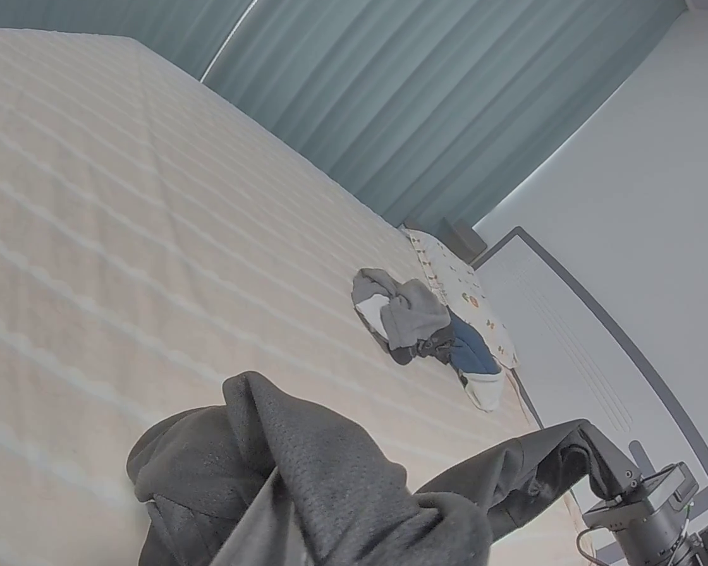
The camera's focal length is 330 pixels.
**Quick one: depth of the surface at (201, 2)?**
From where the picture was taken, the surface at (201, 2) is about 111.7cm away.

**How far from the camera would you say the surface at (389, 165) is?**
The distance from the camera to the surface at (389, 165) is 170.2cm.

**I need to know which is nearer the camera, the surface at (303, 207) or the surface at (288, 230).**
Of the surface at (288, 230) and the surface at (303, 207), the one nearer the lens is the surface at (288, 230).

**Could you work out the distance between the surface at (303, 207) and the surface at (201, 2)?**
As the crow flies, the surface at (303, 207) to the surface at (201, 2) is 122.6cm.

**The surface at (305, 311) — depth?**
From where the picture was taken, the surface at (305, 311) is about 53.2cm away.

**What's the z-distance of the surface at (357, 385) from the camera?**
In this image, the depth of the surface at (357, 385) is roughly 49.6cm.

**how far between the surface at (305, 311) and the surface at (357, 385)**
The surface at (305, 311) and the surface at (357, 385) are 14.7cm apart.

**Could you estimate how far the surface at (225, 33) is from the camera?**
Relative to the camera, the surface at (225, 33) sits at a depth of 122.0cm.

